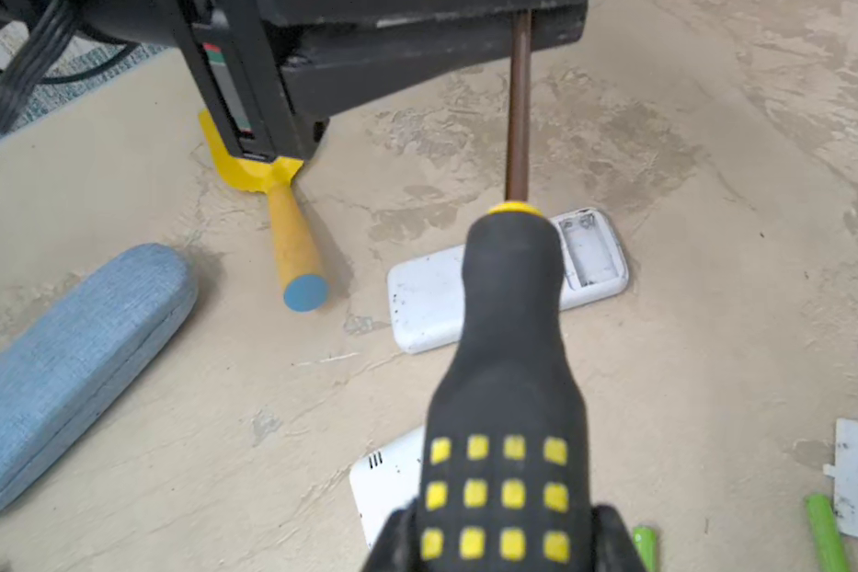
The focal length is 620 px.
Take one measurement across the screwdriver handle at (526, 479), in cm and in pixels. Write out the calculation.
Real size ≈ 2.1 cm
Endpoints: (422, 476), (588, 482)
Size in the image = √((588 − 422)² + (482 − 476)²) = 166 px
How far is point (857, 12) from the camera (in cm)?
47.4
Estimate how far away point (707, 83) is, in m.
0.447
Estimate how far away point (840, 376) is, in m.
0.308
